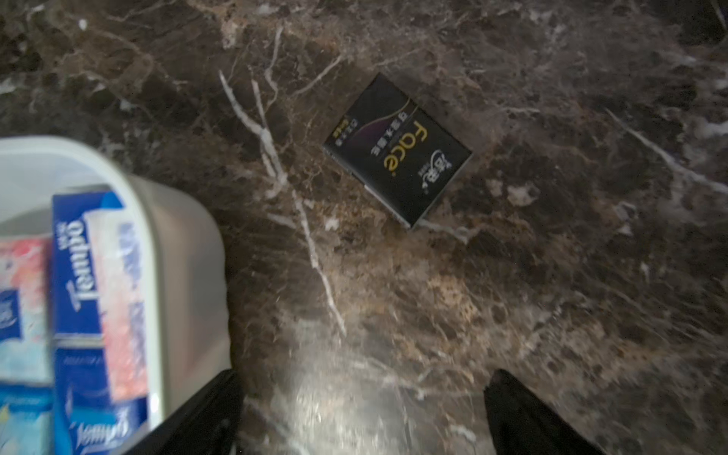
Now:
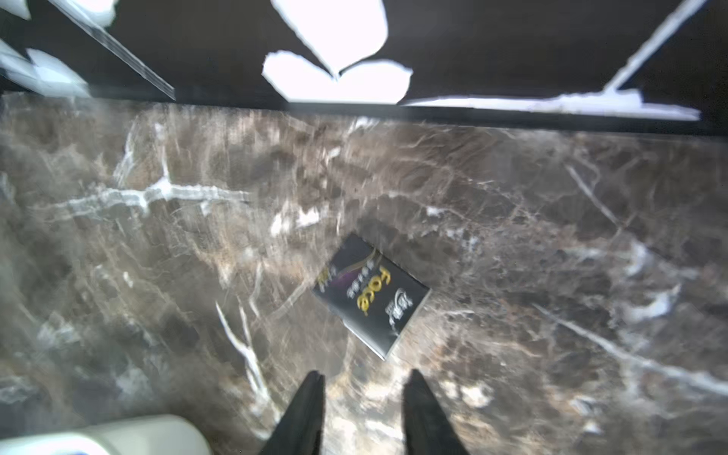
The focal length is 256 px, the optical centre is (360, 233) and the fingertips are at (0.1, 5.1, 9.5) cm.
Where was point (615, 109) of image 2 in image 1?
out of view
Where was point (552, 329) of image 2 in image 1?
[618, 137]
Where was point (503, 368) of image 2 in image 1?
[556, 171]
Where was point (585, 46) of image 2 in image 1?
out of view
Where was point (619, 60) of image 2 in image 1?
out of view
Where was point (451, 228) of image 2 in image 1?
[536, 10]
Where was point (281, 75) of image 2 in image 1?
out of view
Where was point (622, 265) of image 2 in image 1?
[714, 78]
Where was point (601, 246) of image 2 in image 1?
[700, 53]
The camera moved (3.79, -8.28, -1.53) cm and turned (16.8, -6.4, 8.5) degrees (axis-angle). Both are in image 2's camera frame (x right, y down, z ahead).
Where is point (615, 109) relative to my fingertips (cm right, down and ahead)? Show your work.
Same point in image 1: out of view, so can't triangulate
Depth by eye ≈ 18.0 cm
Right of the camera ≈ 18.0 cm
Down from the camera ≈ -8.2 cm
From the fingertips = (right, down, depth) − fingertips = (18.0, -8.2, 18.0) − (0.1, 5.1, 9.5) = (17.9, -13.3, 8.5) cm
Would the fingertips close on that exact spot? no
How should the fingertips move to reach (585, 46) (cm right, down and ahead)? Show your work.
Same point in image 1: out of view, so can't triangulate
Depth by eye ≈ 15.8 cm
Right of the camera ≈ 14.0 cm
Down from the camera ≈ -10.8 cm
From the fingertips = (right, down, depth) − fingertips = (14.0, -10.8, 15.8) − (0.1, 5.1, 9.5) = (13.9, -15.9, 6.3) cm
Would the fingertips close on that exact spot? no
